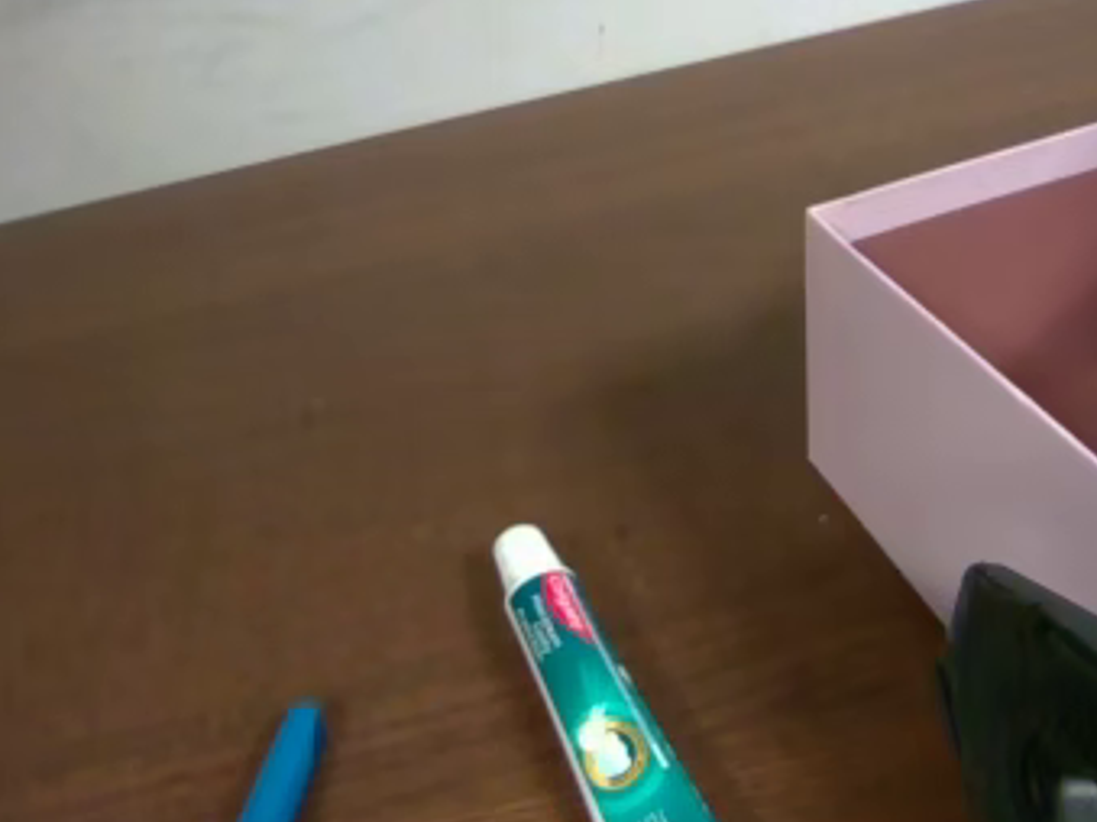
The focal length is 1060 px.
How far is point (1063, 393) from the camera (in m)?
0.334
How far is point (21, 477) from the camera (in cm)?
40.3
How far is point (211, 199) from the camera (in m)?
0.584
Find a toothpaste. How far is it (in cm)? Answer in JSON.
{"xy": [613, 720], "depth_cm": 24.8}
